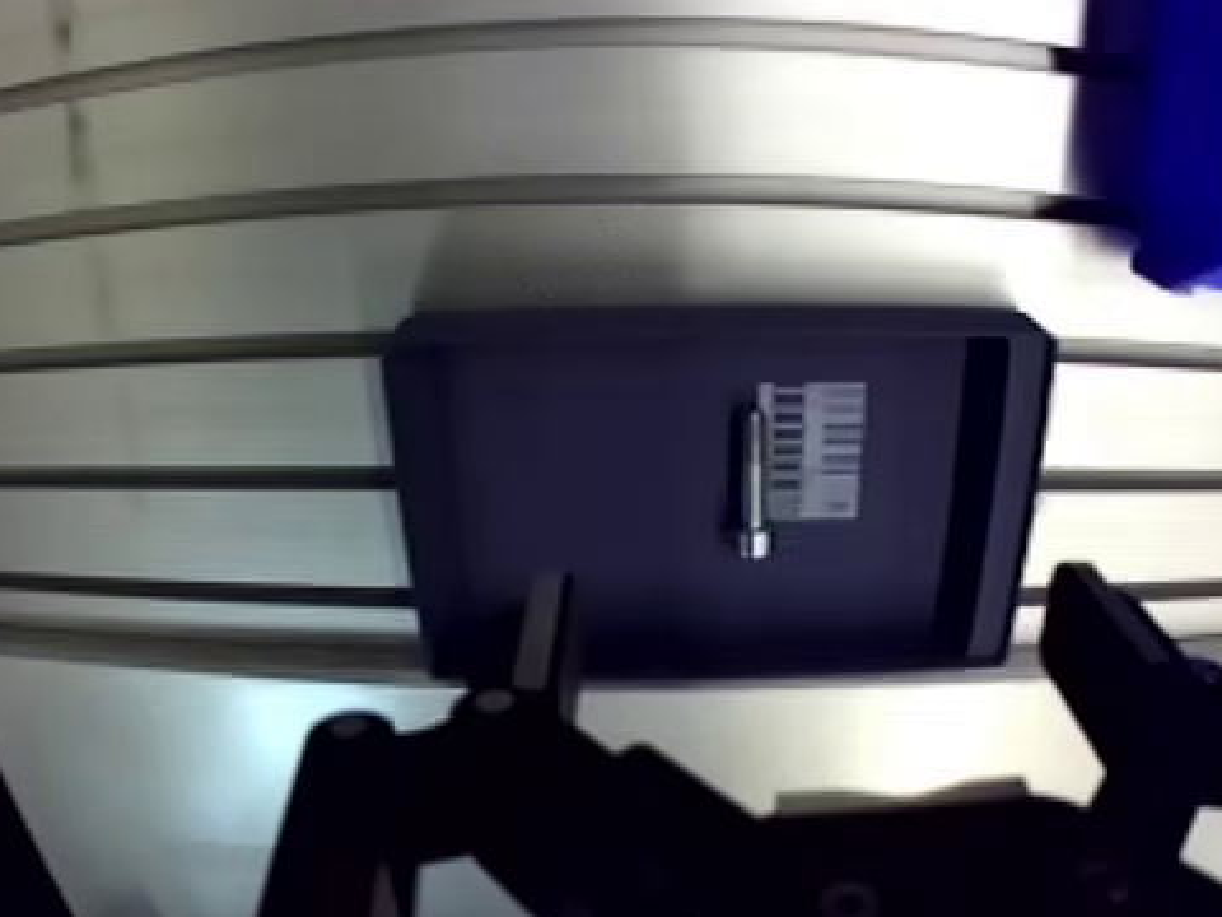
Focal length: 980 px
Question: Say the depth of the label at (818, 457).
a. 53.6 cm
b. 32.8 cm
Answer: b

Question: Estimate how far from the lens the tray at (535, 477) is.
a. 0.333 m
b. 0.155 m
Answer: a

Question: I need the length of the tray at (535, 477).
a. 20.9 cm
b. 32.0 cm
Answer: a

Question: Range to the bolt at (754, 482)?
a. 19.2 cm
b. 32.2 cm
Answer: b

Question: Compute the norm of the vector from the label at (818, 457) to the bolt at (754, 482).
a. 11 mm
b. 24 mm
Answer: b

